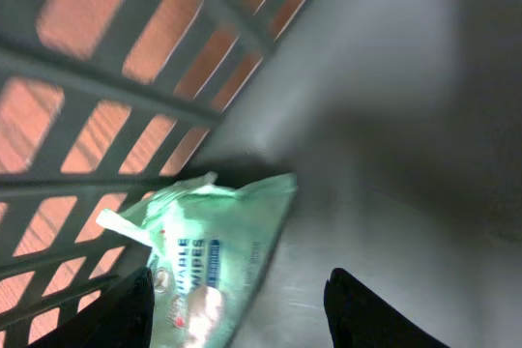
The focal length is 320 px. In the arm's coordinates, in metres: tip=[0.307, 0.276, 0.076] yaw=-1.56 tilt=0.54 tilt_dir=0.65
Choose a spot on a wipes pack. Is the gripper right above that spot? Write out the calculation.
Wipes pack: at (206, 242)
Going straight down, the gripper lands at: (266, 251)
Error right in the picture ≈ -0.018 m
Error up in the picture ≈ 0.006 m
Picture right, in the arm's axes = (cos(yaw), sin(yaw)) = (cos(-1.56), sin(-1.56)) = (0.011, -1.000)
Picture up, in the arm's axes = (-sin(yaw), cos(yaw)) = (1.000, 0.011)
Move = error right × picture right + error up × picture up = -0.018 × (0.011, -1.000) + 0.006 × (1.000, 0.011) = (0.006, 0.018) m
New position = tip + move = (0.307, 0.276) + (0.006, 0.018) = (0.313, 0.294) m
Length of the move = √(0.006² + 0.018²) = 0.019 m
Lined up (within 0.02 m)? 0.019 < 0.02, so yes
